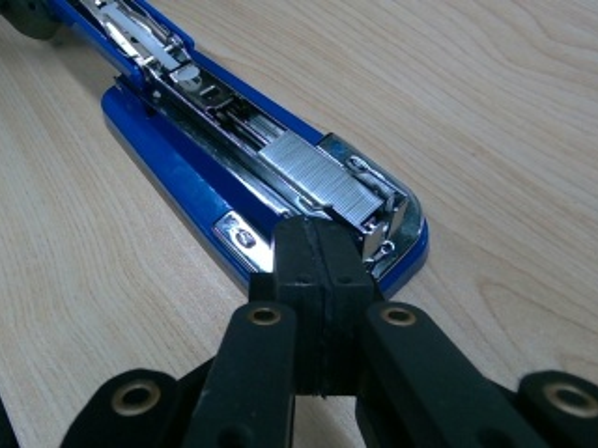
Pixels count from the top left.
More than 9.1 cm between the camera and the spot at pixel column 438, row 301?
yes

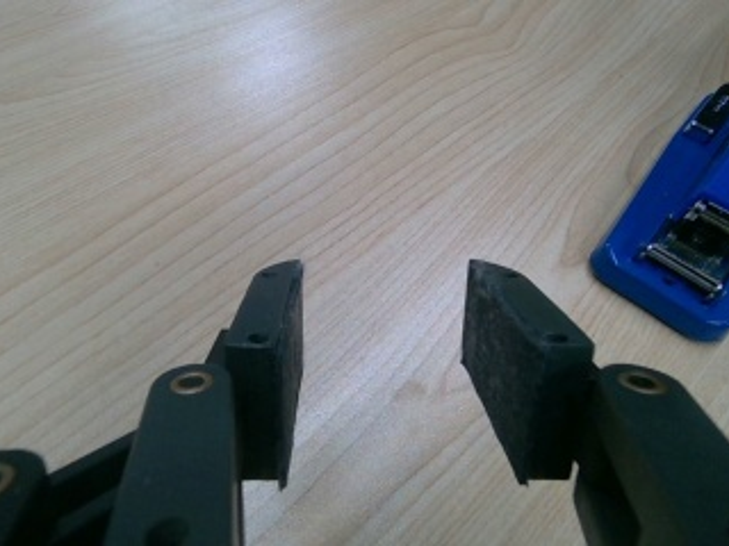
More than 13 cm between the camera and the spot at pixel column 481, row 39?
yes

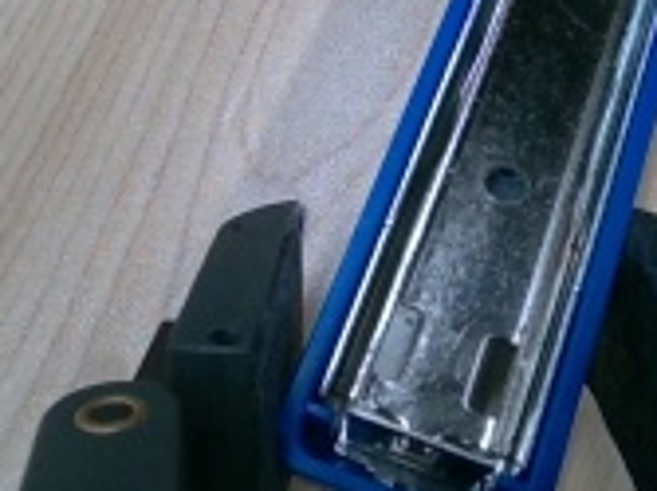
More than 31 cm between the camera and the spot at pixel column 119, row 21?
no

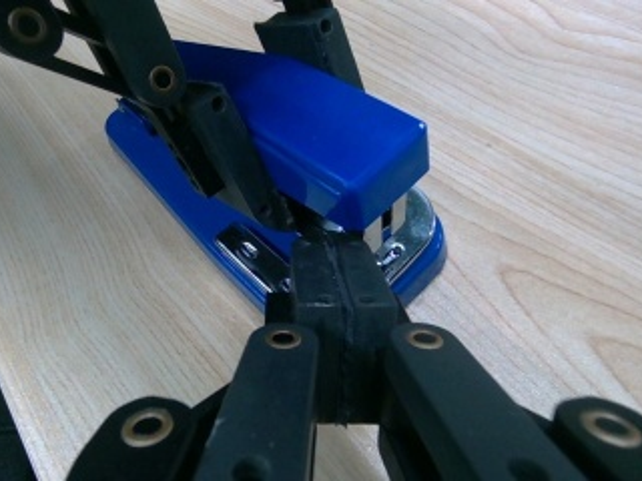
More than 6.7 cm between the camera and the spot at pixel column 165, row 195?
yes

